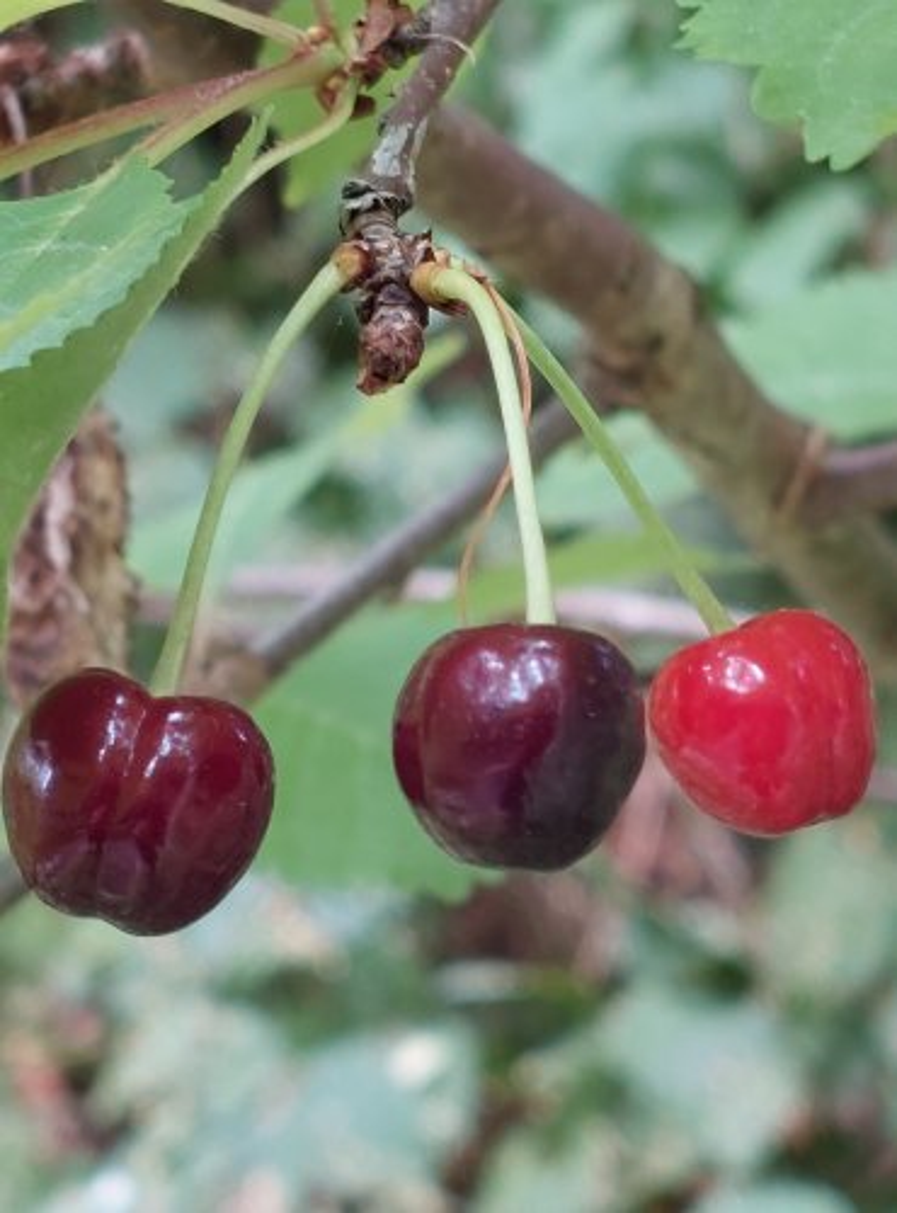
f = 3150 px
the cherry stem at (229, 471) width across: 0.2cm
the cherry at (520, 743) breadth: 2.1cm
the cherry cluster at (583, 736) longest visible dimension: 3.9cm
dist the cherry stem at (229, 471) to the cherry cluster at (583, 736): 3.6cm
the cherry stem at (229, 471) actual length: 3.8cm
